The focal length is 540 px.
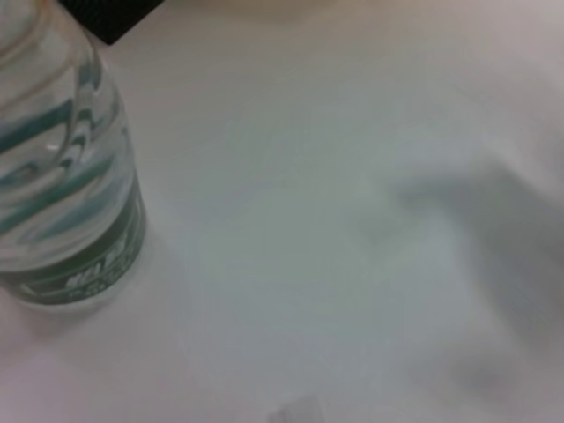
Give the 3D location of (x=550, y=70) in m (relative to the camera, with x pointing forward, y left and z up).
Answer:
(0.302, -0.153, 0.080)

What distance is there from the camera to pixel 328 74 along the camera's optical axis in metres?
0.28

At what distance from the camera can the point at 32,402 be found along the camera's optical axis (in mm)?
203

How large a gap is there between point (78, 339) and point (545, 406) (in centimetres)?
19.9

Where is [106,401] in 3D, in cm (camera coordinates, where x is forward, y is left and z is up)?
(20.7, 6.5, -7.2)

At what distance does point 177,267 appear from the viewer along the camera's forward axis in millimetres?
228

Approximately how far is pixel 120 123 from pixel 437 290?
0.16 metres

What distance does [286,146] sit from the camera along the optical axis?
256 millimetres

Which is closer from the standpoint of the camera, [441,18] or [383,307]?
[383,307]

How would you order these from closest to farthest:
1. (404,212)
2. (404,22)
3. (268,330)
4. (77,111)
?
(77,111), (268,330), (404,212), (404,22)

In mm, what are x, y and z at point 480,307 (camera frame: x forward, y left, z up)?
(245, -92, -43)

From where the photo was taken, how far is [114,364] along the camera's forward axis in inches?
8.34

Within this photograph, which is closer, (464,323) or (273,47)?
(464,323)

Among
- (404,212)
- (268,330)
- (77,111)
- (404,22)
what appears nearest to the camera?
(77,111)

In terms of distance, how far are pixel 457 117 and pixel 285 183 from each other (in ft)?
0.33

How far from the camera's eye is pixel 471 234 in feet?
0.84

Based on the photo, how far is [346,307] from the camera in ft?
0.77

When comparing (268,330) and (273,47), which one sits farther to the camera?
(273,47)

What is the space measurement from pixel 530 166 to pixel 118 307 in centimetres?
21.0

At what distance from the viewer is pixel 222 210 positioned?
24.0 centimetres

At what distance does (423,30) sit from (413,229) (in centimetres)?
11.7

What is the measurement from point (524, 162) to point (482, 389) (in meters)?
0.12

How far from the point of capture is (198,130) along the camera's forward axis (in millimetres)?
251
